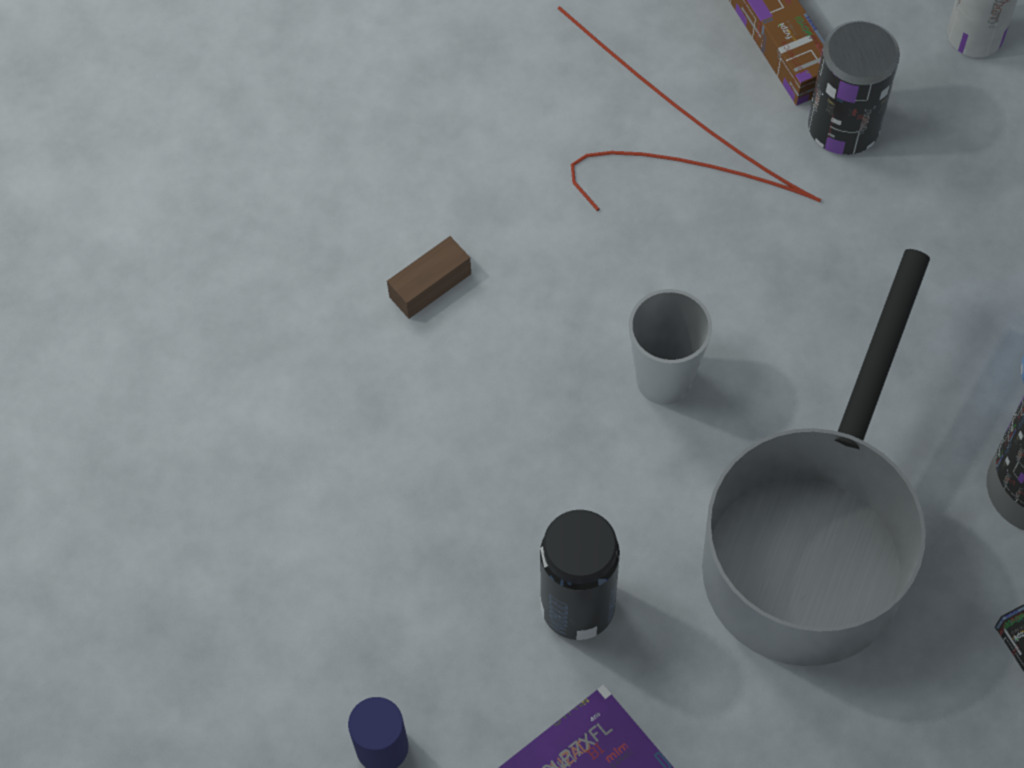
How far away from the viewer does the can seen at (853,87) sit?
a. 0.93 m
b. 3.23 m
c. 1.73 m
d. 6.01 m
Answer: c. 1.73 m
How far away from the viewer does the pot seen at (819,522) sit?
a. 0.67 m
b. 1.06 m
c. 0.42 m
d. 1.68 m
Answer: d. 1.68 m
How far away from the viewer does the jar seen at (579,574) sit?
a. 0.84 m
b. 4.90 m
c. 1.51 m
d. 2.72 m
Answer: c. 1.51 m
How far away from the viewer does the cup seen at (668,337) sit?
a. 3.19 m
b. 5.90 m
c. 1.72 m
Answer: c. 1.72 m
